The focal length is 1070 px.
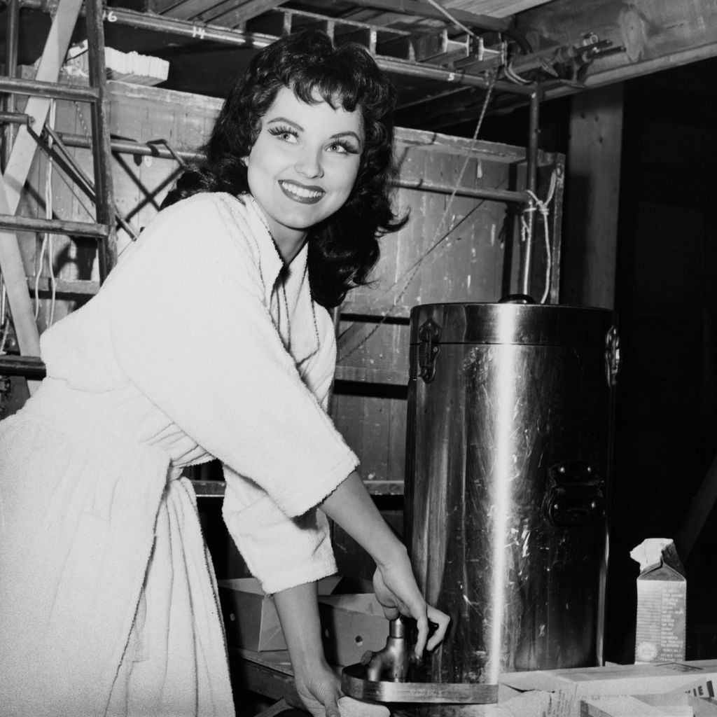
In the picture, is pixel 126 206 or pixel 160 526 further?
pixel 126 206

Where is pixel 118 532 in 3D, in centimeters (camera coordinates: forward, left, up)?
(172, 38, -28)

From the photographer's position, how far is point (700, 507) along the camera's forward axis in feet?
16.7

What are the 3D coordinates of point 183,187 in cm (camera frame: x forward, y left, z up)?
(203, 33, 32)

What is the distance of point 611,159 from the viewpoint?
17.0 ft

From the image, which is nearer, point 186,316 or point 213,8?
point 186,316

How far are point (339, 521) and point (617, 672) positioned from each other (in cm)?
69

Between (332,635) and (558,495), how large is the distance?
69 cm

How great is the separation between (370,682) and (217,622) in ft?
1.01

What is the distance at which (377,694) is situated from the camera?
1.95m

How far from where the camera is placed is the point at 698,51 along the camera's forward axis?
3.36 meters

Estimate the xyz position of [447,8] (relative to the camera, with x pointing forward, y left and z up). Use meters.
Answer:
(3.66, -0.30, 1.19)

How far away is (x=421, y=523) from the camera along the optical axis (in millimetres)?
2215

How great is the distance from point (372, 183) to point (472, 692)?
99cm

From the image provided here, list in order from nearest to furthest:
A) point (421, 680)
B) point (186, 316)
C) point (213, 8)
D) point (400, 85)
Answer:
1. point (186, 316)
2. point (421, 680)
3. point (213, 8)
4. point (400, 85)

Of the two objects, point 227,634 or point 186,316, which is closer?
point 186,316

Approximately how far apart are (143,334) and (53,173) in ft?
8.88

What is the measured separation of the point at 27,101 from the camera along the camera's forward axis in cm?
379

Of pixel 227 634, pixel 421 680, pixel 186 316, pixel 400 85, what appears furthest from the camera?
pixel 400 85

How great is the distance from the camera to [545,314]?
2.08 meters

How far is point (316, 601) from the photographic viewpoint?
2041mm

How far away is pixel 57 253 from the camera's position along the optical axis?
4.13 metres

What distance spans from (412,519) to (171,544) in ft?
2.02
